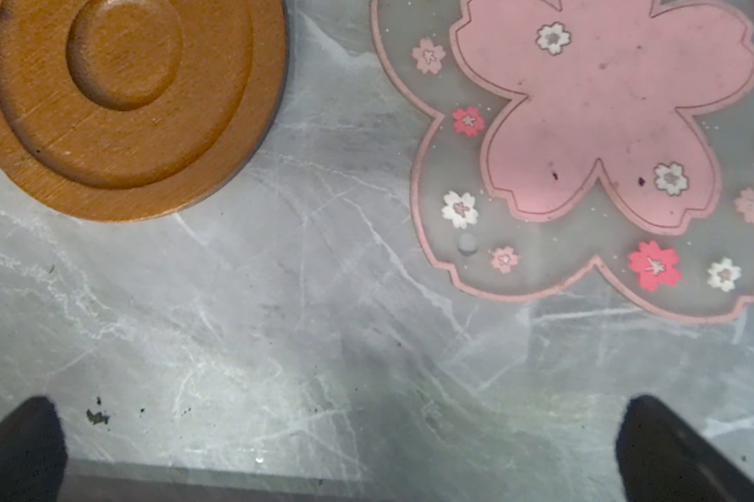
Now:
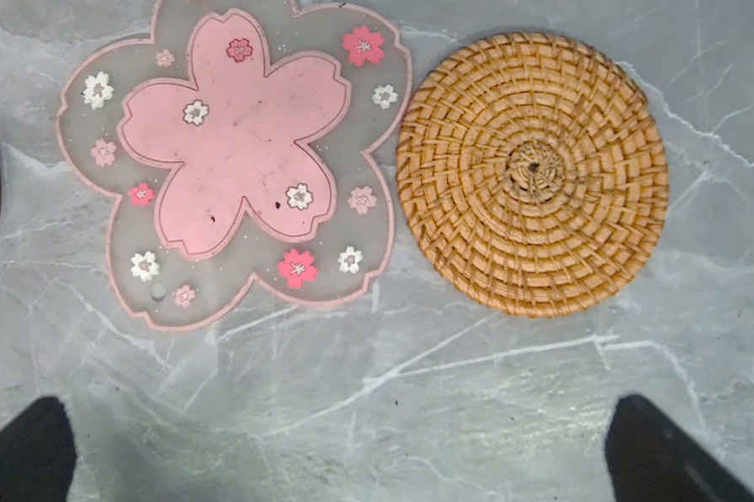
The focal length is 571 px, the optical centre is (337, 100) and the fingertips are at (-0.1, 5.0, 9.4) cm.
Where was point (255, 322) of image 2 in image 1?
[582, 314]
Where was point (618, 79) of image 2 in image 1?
out of view
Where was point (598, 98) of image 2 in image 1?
out of view
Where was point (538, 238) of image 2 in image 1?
out of view
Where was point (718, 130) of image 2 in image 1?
out of view
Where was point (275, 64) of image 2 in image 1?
[668, 5]
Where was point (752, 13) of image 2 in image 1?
out of view
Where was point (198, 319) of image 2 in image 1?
[514, 290]
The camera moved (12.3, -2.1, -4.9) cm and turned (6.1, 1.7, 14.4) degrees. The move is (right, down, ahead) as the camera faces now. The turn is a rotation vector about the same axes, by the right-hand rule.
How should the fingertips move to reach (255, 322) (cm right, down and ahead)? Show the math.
Match in image 1: (582, 314)
Lens distortion: small
With the camera's turn undone = (582, 314) rotated by (-6.1, -1.7, -14.4) degrees = (626, 313)
Disparity in x = 626 - 255 = 371 px
Pixels from centre = 626 - 337 = 289 px
Depth = (focal length * move right - pixels from centre * move ahead) / disparity = (571 * 12.3 - 289 * (-4.9)) / 371 = (7023.3 - (-1416.1)) / 371 = 8439.4 / 371 = 22.7 cm
Right of the camera ≈ -3.3 cm
Down from the camera ≈ 8.3 cm
Offset = (right, down, depth) - fingertips = (-3.3, 8.3, 22.7) - (-0.1, 5.0, 9.4) = (-3.2, 3.3, 13.3) cm
Between the fingers? no
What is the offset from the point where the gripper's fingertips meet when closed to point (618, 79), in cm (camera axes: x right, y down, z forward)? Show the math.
Match in image 1: out of view, so can't triangulate
Depth by eye ≈ 23.3 cm
Right of the camera = (x - centre x) * depth / focal length = (618 - 337) * 23.3 / 571 = 11.5 cm
Down from the camera = (y - centre y) * depth / focal length = (79 - 100) * 23.3 / 571 = -0.9 cm
Offset = (right, down, depth) - fingertips = (11.5, -0.9, 23.3) - (-0.1, 5.0, 9.4) = (11.6, -5.9, 13.9) cm
Between the fingers? no
